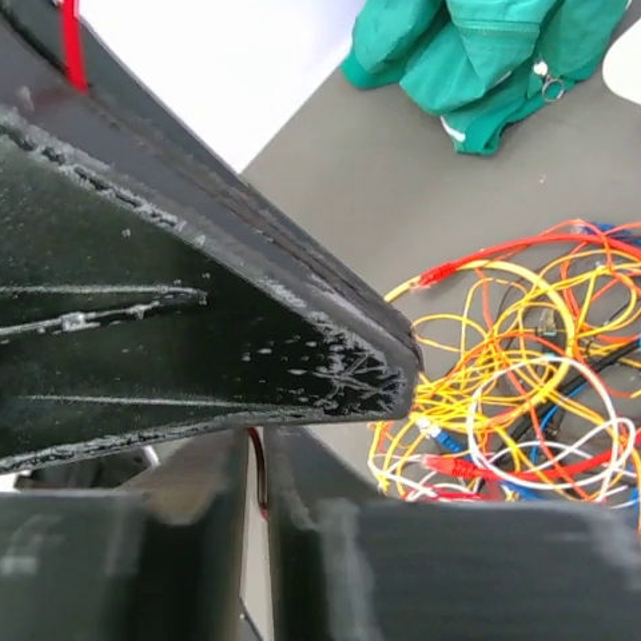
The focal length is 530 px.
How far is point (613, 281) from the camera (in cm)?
40.4
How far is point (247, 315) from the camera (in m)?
0.075
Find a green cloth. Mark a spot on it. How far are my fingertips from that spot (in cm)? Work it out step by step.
Where the fingertips would meet: pixel (256, 396), depth: about 14.9 cm
Green cloth: pixel (473, 60), depth: about 46.4 cm
Forward = object depth - fingertip depth = 46.4 - 14.9 = 31.5 cm
Right of the fingertips: about 18.6 cm
Down from the fingertips: about -25.7 cm
Total distance = sqrt(forward^2 + right^2 + down^2) = sqrt(31.5^2 + 18.6^2 + (-25.7)^2) = 44.7 cm
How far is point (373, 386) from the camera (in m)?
0.080
